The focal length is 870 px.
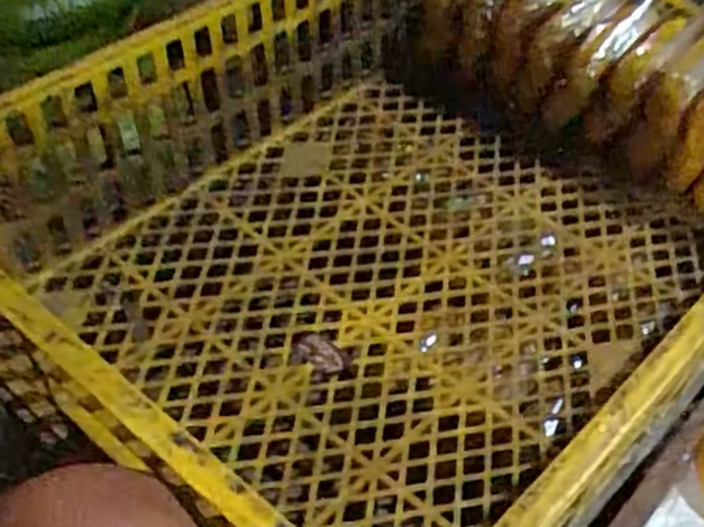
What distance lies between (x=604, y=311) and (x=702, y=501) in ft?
0.609

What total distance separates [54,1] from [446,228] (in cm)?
39.3

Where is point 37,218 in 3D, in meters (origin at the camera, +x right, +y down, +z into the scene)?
(-0.232, -0.032, 0.671)

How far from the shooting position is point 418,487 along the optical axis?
549mm

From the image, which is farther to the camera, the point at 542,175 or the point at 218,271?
the point at 542,175

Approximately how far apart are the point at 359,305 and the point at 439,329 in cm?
6.4

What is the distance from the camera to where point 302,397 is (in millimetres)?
600

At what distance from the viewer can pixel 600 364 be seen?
62.9 centimetres

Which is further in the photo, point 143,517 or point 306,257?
point 306,257

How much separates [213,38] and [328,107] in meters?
0.154

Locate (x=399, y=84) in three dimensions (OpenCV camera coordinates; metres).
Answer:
(0.046, -0.169, 0.849)

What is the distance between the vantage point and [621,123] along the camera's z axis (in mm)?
763

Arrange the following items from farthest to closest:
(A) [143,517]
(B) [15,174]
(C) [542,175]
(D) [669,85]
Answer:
(C) [542,175]
(D) [669,85]
(B) [15,174]
(A) [143,517]

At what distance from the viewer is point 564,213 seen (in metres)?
0.750

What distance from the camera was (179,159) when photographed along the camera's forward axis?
72.2 centimetres

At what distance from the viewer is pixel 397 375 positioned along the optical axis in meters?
0.621

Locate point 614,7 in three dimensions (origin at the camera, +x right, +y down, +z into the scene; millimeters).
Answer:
(222, -215, 743)

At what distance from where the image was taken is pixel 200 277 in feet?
2.229

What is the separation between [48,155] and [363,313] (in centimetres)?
25.0

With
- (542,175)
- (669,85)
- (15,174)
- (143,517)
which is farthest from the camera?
(542,175)

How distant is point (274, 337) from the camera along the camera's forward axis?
63.9 centimetres

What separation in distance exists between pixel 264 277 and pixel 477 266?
0.173 meters

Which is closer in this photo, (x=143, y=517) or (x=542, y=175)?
(x=143, y=517)
